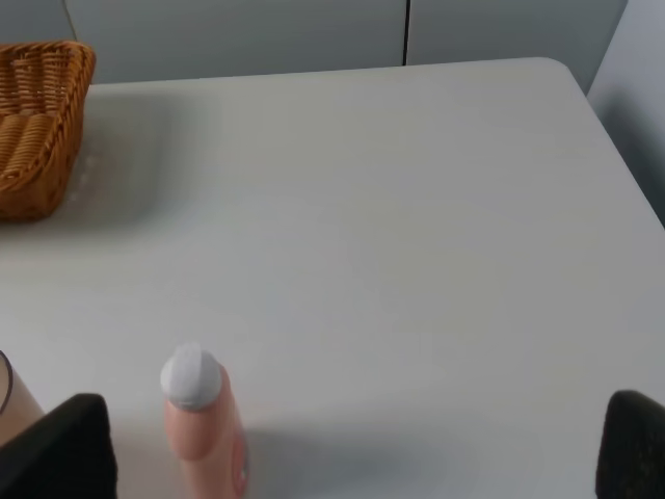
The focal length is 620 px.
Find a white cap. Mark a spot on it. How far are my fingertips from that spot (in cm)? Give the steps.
Where the fingertips would meet: pixel (354, 414), depth ≈ 12.0 cm
White cap: pixel (191, 374), depth ≈ 30.2 cm
Forward = object depth - fingertip depth = 30.2 - 12.0 = 18.2 cm
Right of the fingertips ≈ -7.1 cm
Down from the fingertips ≈ 2.7 cm
Distance = sqrt(forward^2 + right^2 + down^2) = sqrt(18.2^2 + (-7.1)^2 + 2.7^2) = 19.7 cm
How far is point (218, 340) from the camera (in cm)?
44.1
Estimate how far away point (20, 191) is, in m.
0.467
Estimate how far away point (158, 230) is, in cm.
51.2
